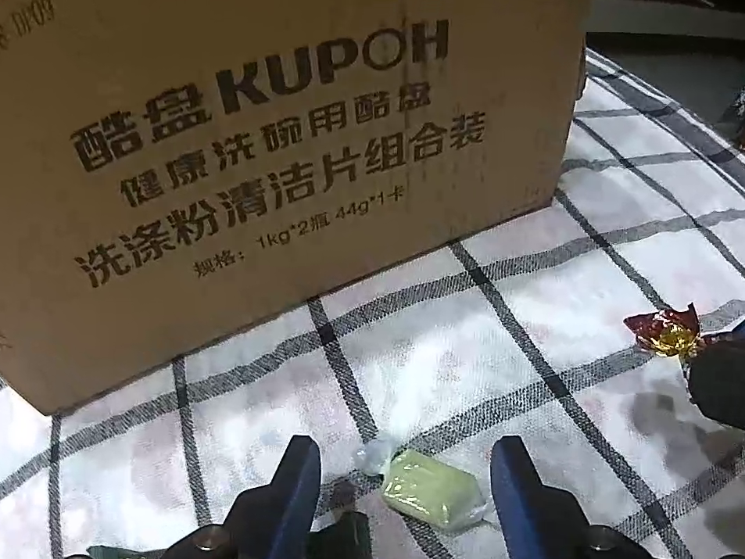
Q1. Relative to the brown cardboard box at 221,85, which way is the green snack packet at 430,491 in the photo: right or left?
A1. right

Q2. When the brown cardboard box at 221,85 is moved to the green snack packet, is the motion up or down in the image?
A2. down

Q3. With fingers that open to 4 centimeters, is the green snack packet too wide for the gripper to close around it?
A3. No

